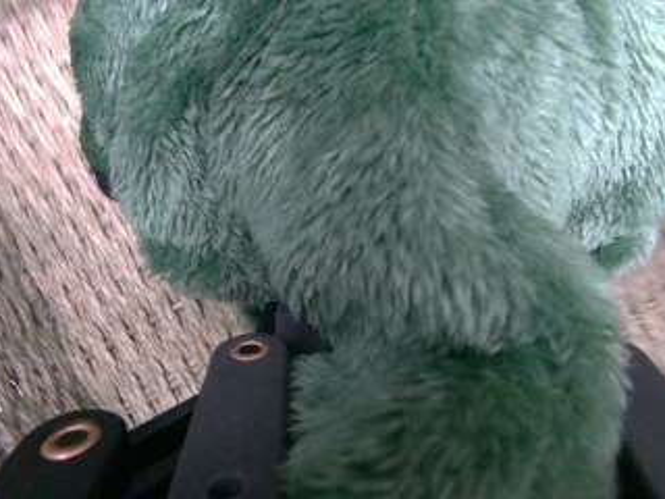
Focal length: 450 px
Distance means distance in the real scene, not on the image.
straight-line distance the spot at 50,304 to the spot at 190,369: 69 mm
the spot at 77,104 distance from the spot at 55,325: 100 mm
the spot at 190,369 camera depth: 193 mm
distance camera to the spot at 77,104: 215 mm
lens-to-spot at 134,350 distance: 196 mm
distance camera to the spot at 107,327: 198 mm
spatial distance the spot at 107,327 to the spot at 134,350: 16 mm
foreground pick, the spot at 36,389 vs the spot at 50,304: the spot at 36,389
